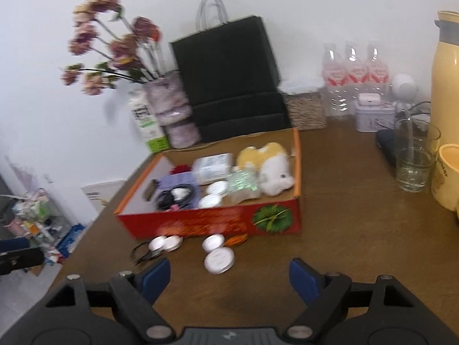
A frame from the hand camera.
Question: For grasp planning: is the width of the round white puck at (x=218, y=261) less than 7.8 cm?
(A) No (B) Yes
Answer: B

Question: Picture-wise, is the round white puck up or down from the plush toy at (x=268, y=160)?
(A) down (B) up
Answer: A

